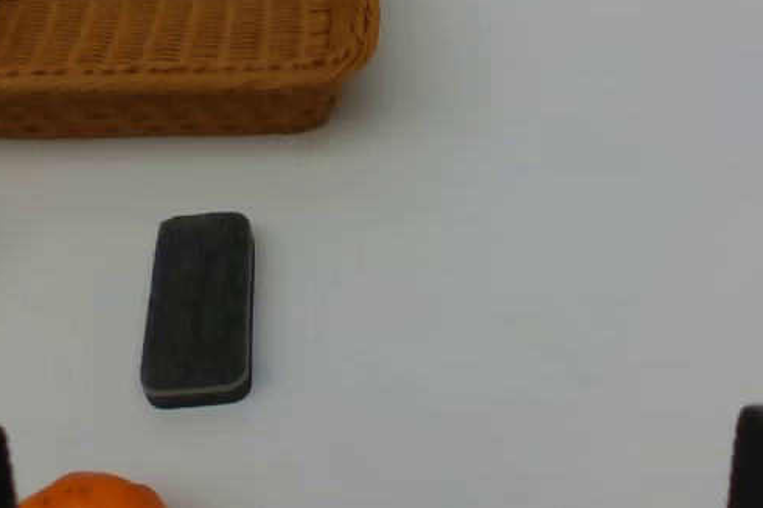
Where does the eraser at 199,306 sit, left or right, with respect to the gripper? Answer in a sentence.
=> To line up with the eraser at 199,306, the gripper must shift left.
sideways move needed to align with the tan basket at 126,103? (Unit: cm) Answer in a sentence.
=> The left/right displacement of the tan basket at 126,103 relative to the tool tip is 11.0 centimeters to the left.
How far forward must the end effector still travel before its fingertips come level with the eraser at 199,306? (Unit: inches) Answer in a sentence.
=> In the gripper's forward direction, the gap from the tips to the eraser at 199,306 measures 11.9 inches.
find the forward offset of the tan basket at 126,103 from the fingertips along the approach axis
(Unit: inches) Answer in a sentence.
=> Ignoring sideways offset, the tan basket at 126,103 is ahead of the fingertips along the tool axis by 16.0 inches.
